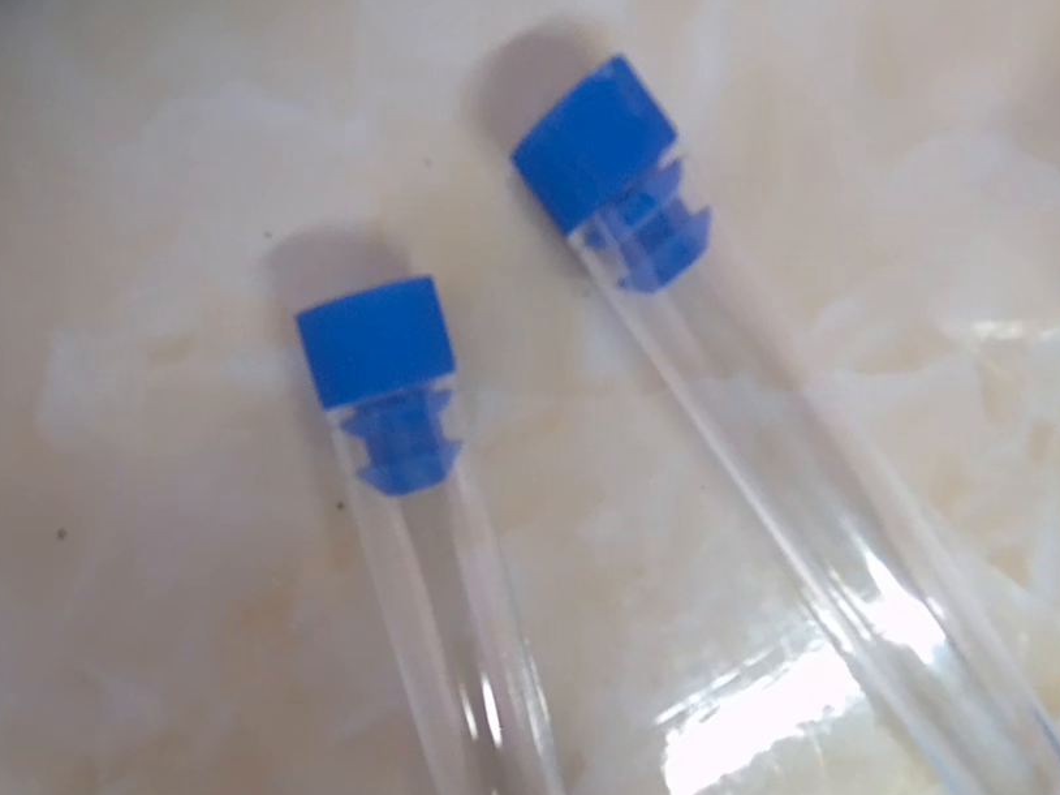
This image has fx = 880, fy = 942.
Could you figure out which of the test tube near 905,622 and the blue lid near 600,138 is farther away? test tube
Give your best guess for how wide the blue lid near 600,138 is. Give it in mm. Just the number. 11
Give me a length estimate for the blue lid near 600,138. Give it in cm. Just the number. 1.5
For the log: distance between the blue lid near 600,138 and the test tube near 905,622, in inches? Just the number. 2.7
